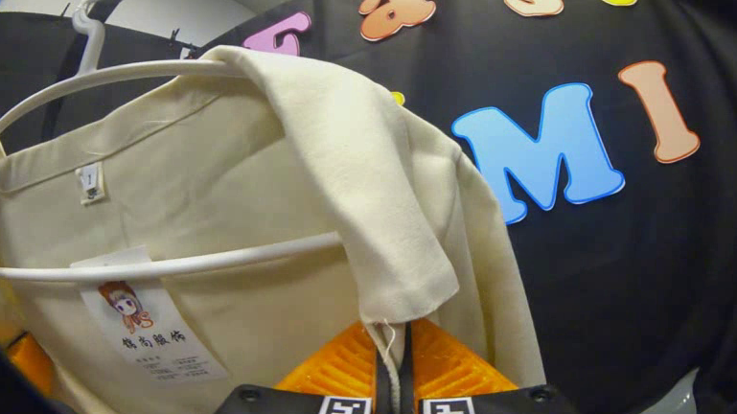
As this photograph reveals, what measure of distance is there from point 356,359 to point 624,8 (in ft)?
3.48

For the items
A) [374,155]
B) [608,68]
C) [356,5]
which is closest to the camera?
[374,155]

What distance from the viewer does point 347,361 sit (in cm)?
9.9

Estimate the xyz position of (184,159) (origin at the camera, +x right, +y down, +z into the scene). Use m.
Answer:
(-0.081, -0.021, 0.114)

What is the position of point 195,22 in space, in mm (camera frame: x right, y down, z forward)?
(-1372, -1519, 1631)

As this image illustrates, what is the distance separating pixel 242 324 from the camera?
12.4 cm

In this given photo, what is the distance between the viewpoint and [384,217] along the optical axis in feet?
0.31

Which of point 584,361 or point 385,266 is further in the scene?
point 584,361

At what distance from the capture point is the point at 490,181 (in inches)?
24.27

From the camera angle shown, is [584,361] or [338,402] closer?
[338,402]

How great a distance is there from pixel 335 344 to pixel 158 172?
0.11 metres

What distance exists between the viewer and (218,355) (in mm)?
121

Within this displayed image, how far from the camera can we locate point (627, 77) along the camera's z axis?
47.5 centimetres

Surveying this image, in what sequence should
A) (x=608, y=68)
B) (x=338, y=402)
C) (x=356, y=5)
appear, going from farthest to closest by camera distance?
(x=356, y=5), (x=608, y=68), (x=338, y=402)

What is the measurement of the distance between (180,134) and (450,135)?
618 mm

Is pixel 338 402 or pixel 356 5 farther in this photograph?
pixel 356 5

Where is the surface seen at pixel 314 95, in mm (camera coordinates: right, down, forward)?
(-21, -47, 106)

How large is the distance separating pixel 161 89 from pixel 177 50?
1.34 metres

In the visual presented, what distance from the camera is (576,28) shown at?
0.52m

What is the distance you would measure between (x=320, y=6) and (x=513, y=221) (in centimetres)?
94.7

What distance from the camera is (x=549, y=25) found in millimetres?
550

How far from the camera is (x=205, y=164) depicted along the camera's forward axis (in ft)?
0.39

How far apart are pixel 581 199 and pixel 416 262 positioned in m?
0.62
